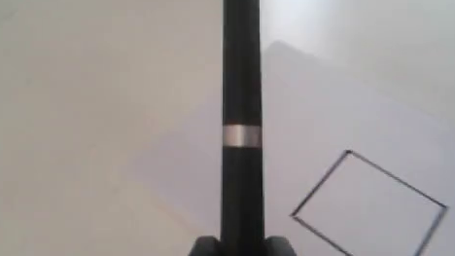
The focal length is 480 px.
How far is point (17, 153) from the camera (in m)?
0.36
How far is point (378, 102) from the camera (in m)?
0.43
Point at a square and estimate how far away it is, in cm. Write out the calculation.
Position in the image: (375, 218)
Edges: (318, 184), (423, 249)
Span in pixels = sqrt((423 - 318)^2 + (249 - 184)^2) = 123 px
True span ≈ 8.4 cm
Distance = focal length * true span / span in pixels = 480 * 8.4 / 123 = 32.8 cm
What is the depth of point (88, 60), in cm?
43.8
